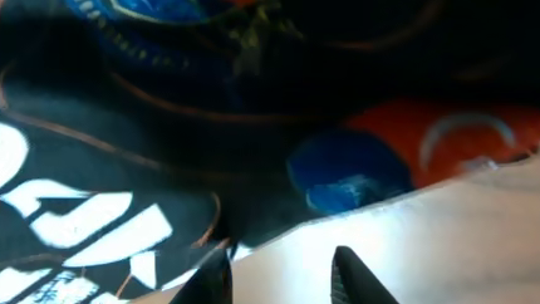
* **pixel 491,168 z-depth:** 101 millimeters
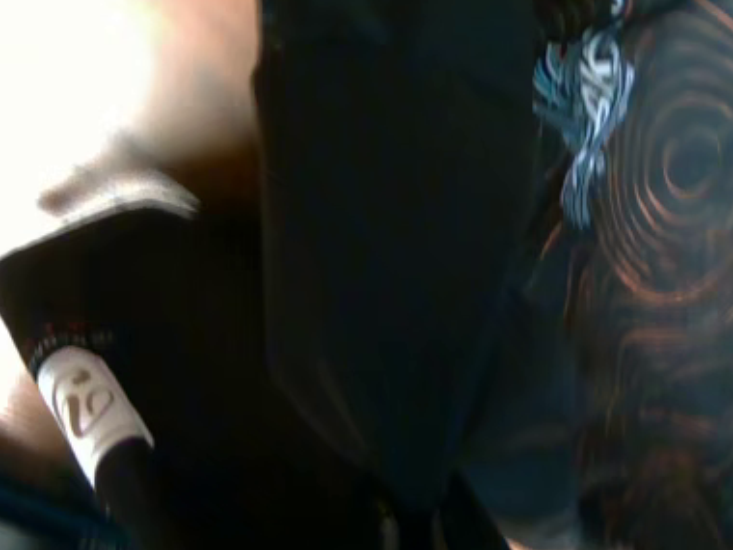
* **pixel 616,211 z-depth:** 278 millimeters
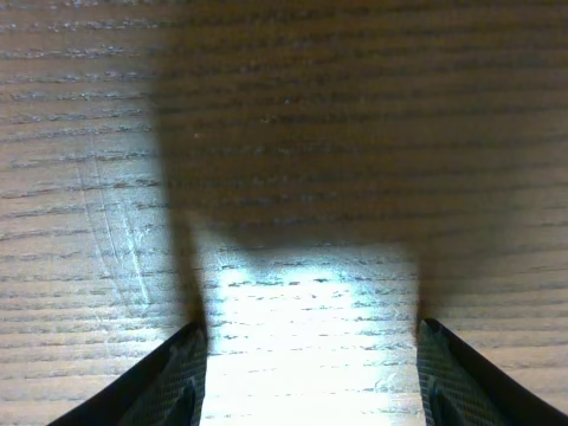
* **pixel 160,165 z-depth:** 79 millimeters
